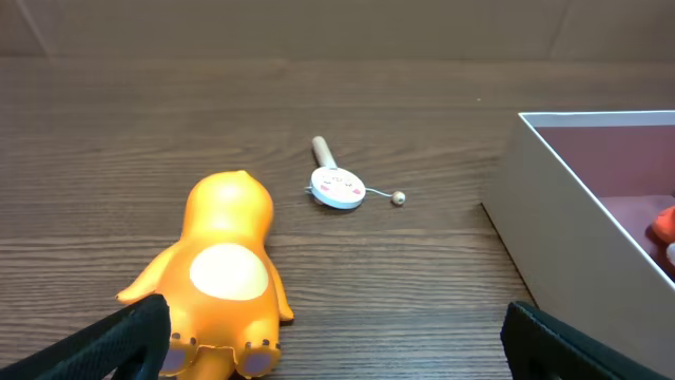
Suppose someone mistakenly exchanged the positions of the wooden handle near (322, 152) and the orange toy near (214, 276). Would the orange toy near (214, 276) end up on the right or left of the wooden handle near (322, 152) from this camera's view? -> right
Looking from the bottom of the picture upward, is the wooden handle near (322, 152) seen later than the orange toy near (214, 276)? -> yes
If I tell someone to run a cable straight from the camera to one object, which needs more cable, the orange toy near (214, 276) or the wooden handle near (322, 152)? -> the wooden handle
Which edge should a side-to-side scan start from, left or right, if the wooden handle near (322, 152) is meant to come after the orange toy near (214, 276)? -> left
Suppose a lens blur is added that grows stronger with distance from the camera. Which of the orange toy near (214, 276) or the wooden handle near (322, 152) would be more blurred? -> the wooden handle
If the picture were flipped upside down, would the wooden handle near (322, 152) be above the orange toy near (214, 276)? -> no
